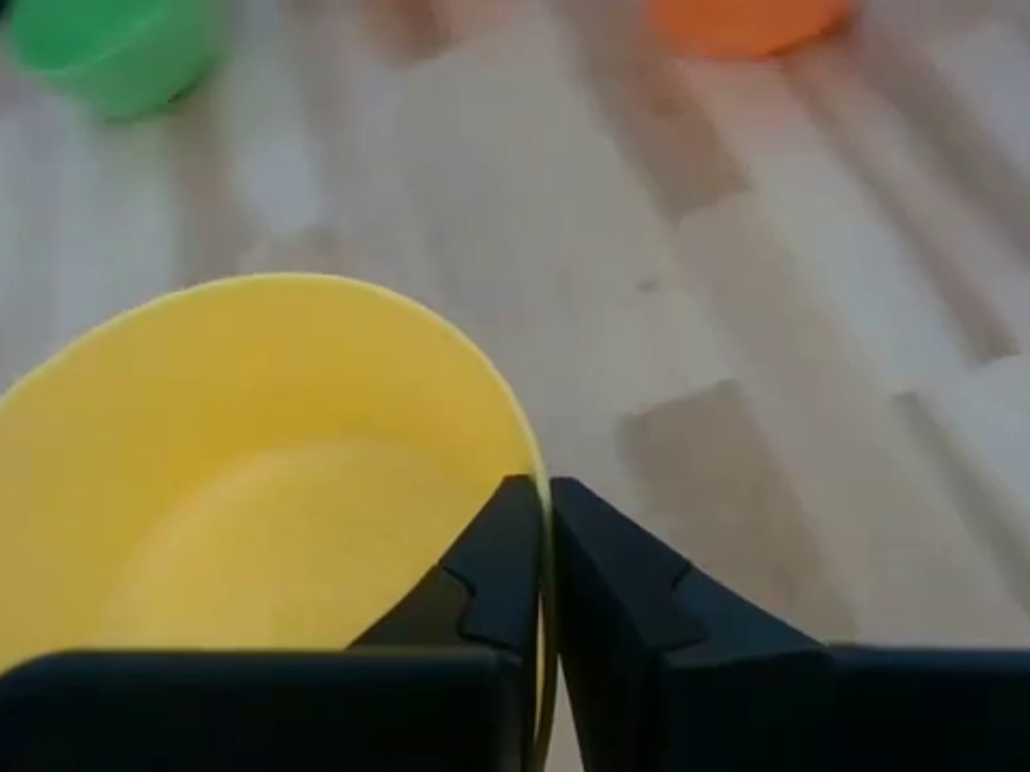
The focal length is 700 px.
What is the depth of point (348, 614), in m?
0.14
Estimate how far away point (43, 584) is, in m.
0.14
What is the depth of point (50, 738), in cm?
3.7
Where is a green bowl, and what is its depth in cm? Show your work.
Position in the image: (121, 52)
Endpoints: (20, 58), (215, 58)
Span in the image = 215 - 20 = 195 px
Real span: about 10.9 cm
Depth = focal length * real span / span in the image = 700 * 10.9 / 195 = 39.1 cm
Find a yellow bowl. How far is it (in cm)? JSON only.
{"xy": [207, 494], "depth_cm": 15.9}
